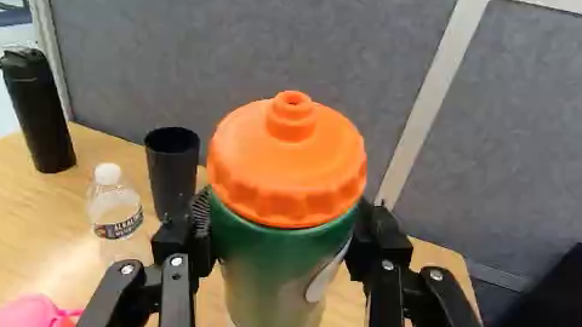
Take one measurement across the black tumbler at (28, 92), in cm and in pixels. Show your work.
Actual size ~ 24.6 cm
Endpoints: (4, 52), (72, 165)
Size in pixels = sqrt((72 - 4)**2 + (165 - 52)**2) = 132 px
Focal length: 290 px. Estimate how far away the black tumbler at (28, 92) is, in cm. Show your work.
Depth = focal length * actual size / size in pixels = 290 * 24.6 / 132 = 54.0 cm
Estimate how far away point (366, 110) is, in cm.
55.4
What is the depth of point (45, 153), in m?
0.578
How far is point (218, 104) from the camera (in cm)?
64.6
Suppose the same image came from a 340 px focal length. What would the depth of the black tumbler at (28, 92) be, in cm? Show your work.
Depth = focal length * actual size / size in pixels = 340 * 24.6 / 132 = 63.4 cm
